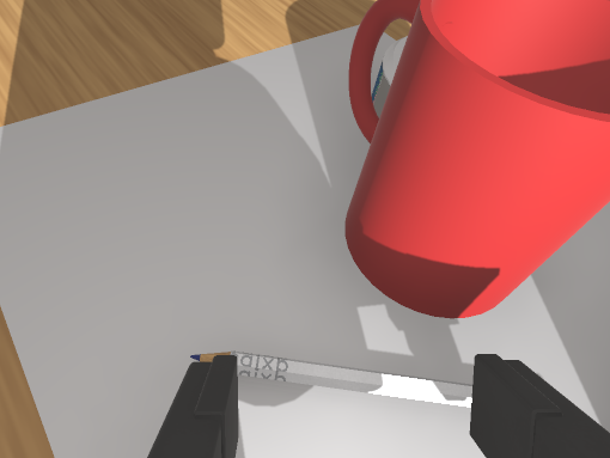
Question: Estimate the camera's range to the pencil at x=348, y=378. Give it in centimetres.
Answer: about 14.1 cm

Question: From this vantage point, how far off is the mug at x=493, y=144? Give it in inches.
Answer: about 4.2 in

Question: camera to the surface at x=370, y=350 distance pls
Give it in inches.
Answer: about 6.1 in

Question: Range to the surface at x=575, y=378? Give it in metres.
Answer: about 0.161 m

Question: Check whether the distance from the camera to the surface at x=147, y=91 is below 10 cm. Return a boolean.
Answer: false

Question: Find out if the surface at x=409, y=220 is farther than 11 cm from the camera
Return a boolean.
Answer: true

